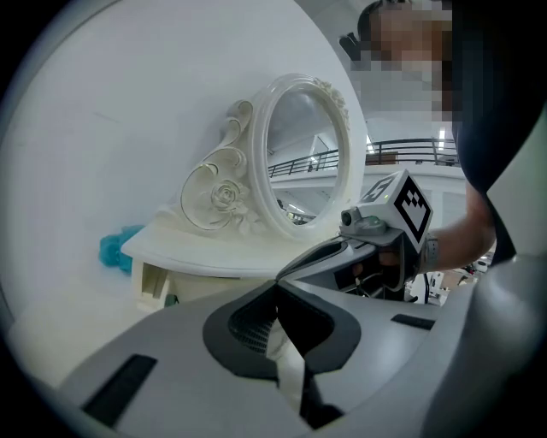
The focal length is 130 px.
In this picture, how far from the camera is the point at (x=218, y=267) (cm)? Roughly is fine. 15
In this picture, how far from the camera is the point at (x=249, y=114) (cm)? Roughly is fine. 25
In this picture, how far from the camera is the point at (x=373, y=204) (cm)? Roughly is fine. 11
